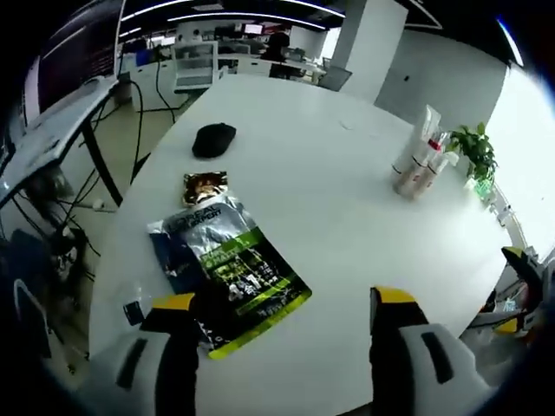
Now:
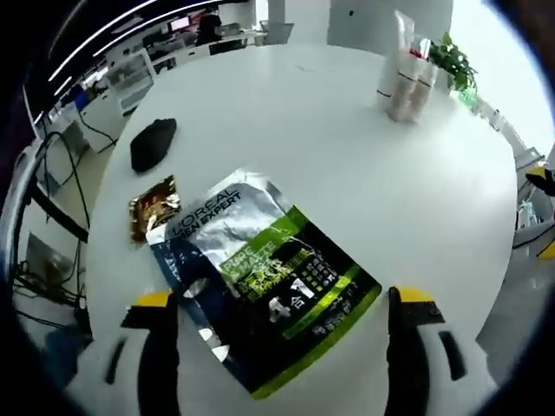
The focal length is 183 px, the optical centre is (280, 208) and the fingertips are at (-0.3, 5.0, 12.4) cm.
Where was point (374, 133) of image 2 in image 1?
[376, 198]
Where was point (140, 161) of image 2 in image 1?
[202, 148]
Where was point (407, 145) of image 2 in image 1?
[402, 219]
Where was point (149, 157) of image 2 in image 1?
[210, 149]
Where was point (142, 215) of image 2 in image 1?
[196, 188]
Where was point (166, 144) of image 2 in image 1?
[224, 145]
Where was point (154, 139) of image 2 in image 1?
[217, 137]
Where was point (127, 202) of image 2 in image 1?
[183, 174]
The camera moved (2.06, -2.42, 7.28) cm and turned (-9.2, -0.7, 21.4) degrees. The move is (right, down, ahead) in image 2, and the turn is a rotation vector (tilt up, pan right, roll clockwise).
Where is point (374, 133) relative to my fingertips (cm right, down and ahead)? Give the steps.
In image 1: (376, 198)
Lens distortion: too large to triangulate
Depth ≈ 21.0 cm
Right of the camera ≈ 12.7 cm
Down from the camera ≈ -10.2 cm
From the fingertips = (right, down, depth) - fingertips = (12.7, -10.2, 21.0) - (-0.3, 5.0, 12.4) = (13.0, -15.2, 8.6) cm
Between the fingers? no
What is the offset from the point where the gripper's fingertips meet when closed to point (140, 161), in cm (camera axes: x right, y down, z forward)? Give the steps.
In image 1: (202, 148)
Lens distortion: too large to triangulate
Depth ≈ 17.3 cm
Right of the camera ≈ -17.3 cm
Down from the camera ≈ -5.8 cm
From the fingertips = (right, down, depth) - fingertips = (-17.3, -5.8, 17.3) - (-0.3, 5.0, 12.4) = (-17.0, -10.8, 4.9) cm
Between the fingers? no
